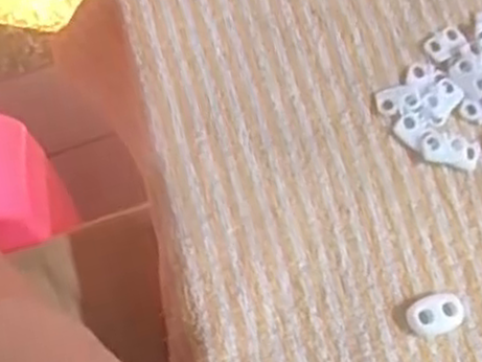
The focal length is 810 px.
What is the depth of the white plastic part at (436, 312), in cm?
32.2
